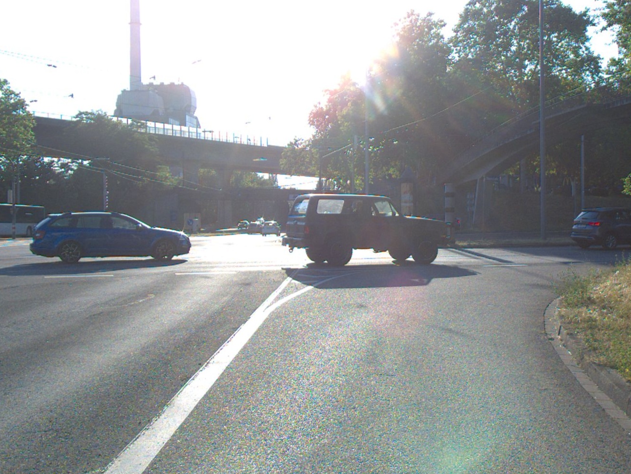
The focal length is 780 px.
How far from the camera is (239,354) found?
27.8 ft

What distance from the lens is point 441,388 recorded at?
21.9 ft

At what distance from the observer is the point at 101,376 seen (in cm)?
754

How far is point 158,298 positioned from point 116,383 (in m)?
6.95

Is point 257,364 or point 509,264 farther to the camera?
point 509,264

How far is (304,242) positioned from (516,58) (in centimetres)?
5552

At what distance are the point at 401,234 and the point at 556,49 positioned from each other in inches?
2118

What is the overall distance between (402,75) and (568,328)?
69647 mm

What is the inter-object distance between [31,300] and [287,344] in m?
6.66

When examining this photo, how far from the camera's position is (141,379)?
24.0 ft

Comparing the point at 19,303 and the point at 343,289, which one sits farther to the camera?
the point at 343,289

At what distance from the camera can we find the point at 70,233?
76.7 feet

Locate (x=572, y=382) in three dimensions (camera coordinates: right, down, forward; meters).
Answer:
(2.38, 1.29, 7.08)

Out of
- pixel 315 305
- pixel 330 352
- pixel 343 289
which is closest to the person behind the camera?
pixel 330 352

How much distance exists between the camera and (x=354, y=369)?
7.64 m

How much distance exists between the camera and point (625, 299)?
1148cm

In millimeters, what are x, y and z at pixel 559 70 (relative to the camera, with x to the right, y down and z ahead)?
(23550, -15293, 73262)

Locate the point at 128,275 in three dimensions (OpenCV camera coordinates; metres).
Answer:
(-4.46, 0.86, 18.94)

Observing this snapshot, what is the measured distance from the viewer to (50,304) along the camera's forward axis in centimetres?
1317

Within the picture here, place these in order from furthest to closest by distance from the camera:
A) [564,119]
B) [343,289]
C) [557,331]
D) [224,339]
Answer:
[564,119], [343,289], [557,331], [224,339]

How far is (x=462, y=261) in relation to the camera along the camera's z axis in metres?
23.5

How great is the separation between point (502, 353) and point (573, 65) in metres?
70.4
